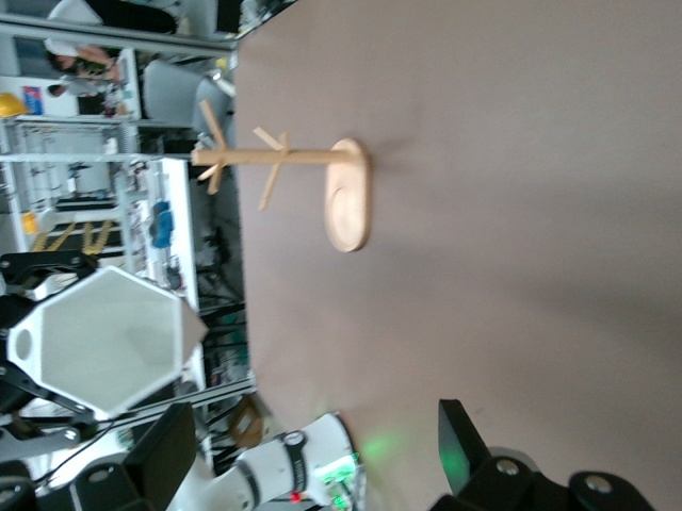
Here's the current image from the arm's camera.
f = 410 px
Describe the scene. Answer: A plain beige surface fills much of the view, with a small wooden peg stand on an oval base near its edge. Robot parts, including black gripper pieces and a white arm with a green glow, are in the foreground. Beyond them is a cluttered workspace with metal framing and people.
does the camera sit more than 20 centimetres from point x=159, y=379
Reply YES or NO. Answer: YES
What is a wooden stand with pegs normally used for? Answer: It is normally used for hanging things, such as mugs or small items, on its pegs.
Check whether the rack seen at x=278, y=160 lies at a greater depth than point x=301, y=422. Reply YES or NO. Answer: NO
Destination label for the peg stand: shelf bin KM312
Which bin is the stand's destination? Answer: Bin KM312
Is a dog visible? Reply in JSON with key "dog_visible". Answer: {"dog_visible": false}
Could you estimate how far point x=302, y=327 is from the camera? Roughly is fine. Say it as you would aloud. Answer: One hundred fourteen centimetres
